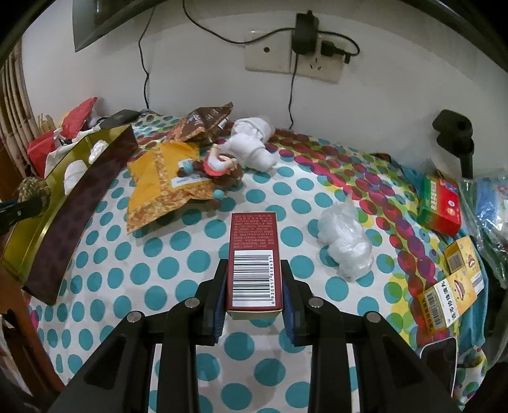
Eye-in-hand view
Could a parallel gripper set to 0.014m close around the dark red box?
No.

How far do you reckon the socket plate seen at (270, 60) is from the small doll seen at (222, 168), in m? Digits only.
0.245

